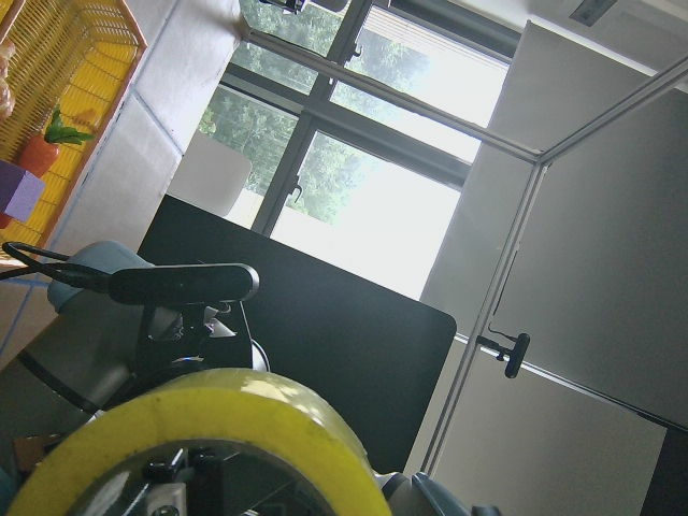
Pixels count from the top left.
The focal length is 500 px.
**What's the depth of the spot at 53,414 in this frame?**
33.8 cm

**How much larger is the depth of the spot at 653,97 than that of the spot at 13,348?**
13.9 cm

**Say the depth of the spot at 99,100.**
77.2 cm

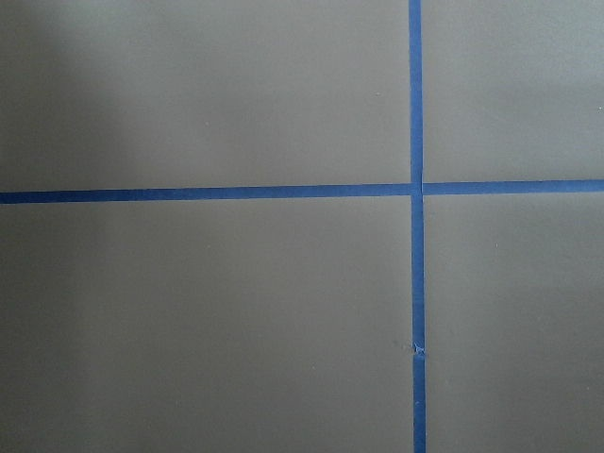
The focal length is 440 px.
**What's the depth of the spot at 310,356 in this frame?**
37.2 cm

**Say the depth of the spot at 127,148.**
37.8 cm

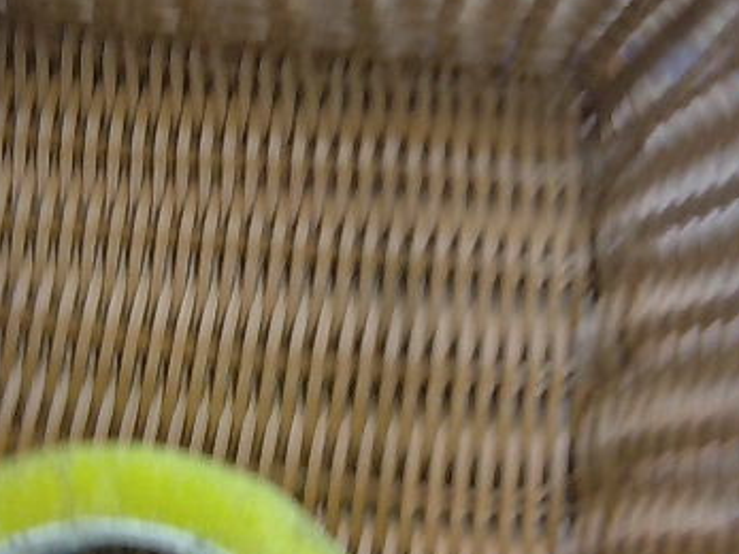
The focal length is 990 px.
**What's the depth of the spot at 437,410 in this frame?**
25.6 cm

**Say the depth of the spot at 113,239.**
25.7 cm

